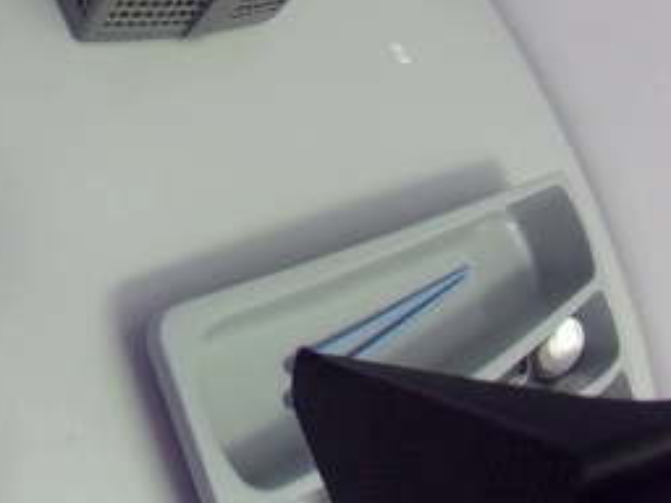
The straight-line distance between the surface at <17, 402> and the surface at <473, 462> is 0.190 m.
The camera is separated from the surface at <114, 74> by 0.273 m.
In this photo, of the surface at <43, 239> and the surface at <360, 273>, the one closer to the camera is the surface at <43, 239>.
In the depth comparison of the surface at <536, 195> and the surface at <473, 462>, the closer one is the surface at <473, 462>.
